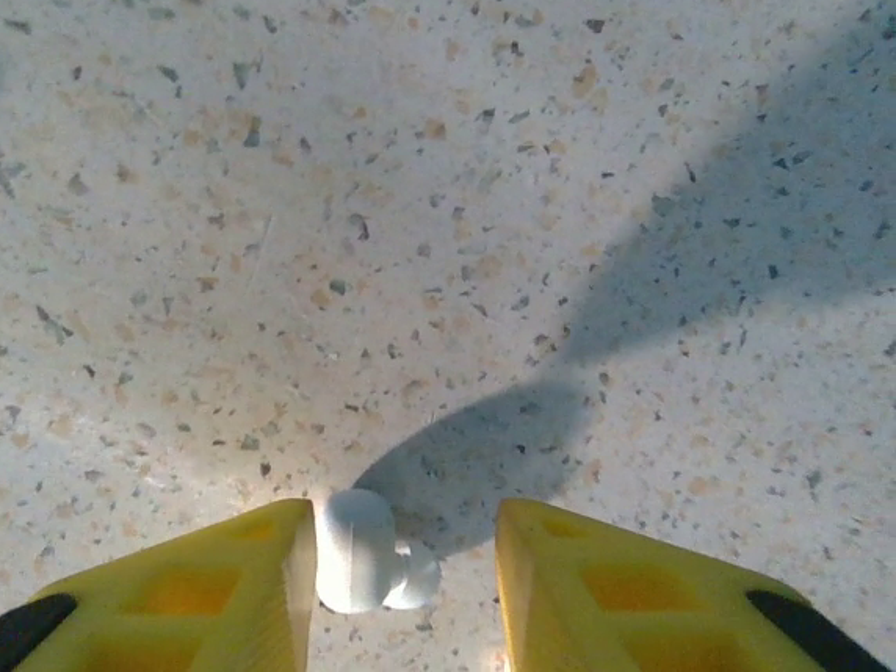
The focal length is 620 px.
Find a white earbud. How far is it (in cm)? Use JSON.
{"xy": [361, 552], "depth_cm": 9.6}
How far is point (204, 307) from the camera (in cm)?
9.9
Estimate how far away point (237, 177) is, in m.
0.095
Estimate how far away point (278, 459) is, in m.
0.108
